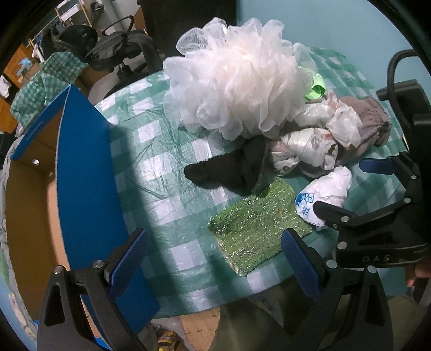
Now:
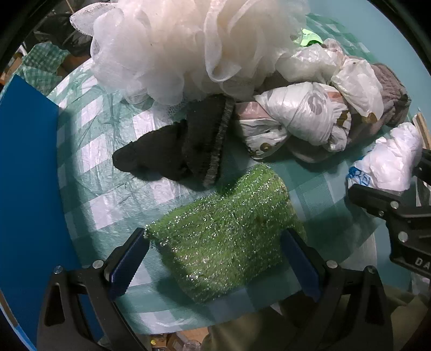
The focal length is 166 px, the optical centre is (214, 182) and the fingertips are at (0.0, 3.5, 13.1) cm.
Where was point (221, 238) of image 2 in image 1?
[257, 224]
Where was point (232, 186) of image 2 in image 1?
[262, 191]
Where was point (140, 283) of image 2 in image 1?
[195, 265]
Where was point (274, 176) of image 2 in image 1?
[286, 185]
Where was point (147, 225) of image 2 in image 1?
[211, 217]
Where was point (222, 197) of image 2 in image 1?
[256, 198]
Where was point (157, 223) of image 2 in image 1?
[218, 216]
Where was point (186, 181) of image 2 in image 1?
[235, 189]
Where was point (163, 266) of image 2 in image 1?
[216, 248]
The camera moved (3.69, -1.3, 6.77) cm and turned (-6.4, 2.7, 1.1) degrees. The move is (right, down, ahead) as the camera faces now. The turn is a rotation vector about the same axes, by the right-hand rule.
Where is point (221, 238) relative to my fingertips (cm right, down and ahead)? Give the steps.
In image 1: (257, 224)
Lens distortion: small
Corrected for the turn = (257, 224) rotated by (6.4, -2.7, -1.1) degrees = (249, 204)
Shift in y = 204 - 238 = -34 px
Pixels from centre = 204 - 182 = 22 px
Depth = (focal length · move down - pixels from centre · move ahead) / shift = (166 · (-1.3) - 22 · 6.77) / (-34) = (-215.8 - 148.94) / (-34) = -364.74 / (-34) = 10.7 cm
Right of the camera ≈ 0.4 cm
Down from the camera ≈ 3.8 cm
From the fingertips = (right, down, depth) - fingertips = (0.4, 3.8, 10.7) - (0.0, 3.5, 13.1) = (0.4, 0.3, -2.4) cm
Between the fingers? yes
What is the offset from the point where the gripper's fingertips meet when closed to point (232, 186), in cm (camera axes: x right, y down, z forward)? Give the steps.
In image 1: (262, 191)
Lens distortion: too large to triangulate
Estimated depth ≈ 11.6 cm
Right of the camera = (x - centre x) · depth / focal length = (232 - 214) · 11.6 / 166 = 1.3 cm
Down from the camera = (y - centre y) · depth / focal length = (186 - 182) · 11.6 / 166 = 0.3 cm
From the fingertips = (right, down, depth) - fingertips = (1.3, 0.3, 11.6) - (0.0, 3.5, 13.1) = (1.3, -3.2, -1.5) cm
Between the fingers? no
